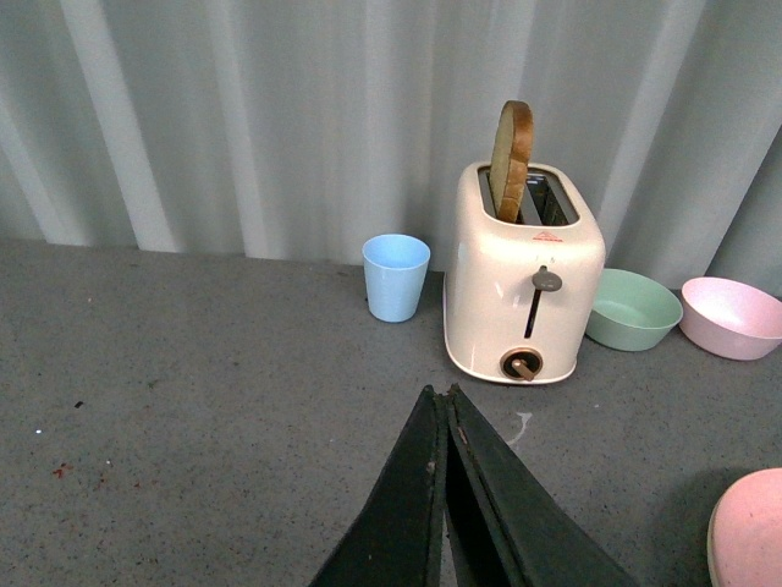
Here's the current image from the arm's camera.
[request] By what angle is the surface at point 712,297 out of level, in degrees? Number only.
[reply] 54
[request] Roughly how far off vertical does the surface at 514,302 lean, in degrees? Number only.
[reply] 0
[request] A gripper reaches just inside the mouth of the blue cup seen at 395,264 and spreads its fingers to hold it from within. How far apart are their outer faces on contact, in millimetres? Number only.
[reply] 78
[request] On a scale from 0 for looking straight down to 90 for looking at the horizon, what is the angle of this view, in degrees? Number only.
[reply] 57
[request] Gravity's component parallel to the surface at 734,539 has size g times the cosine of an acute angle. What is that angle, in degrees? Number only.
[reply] 53
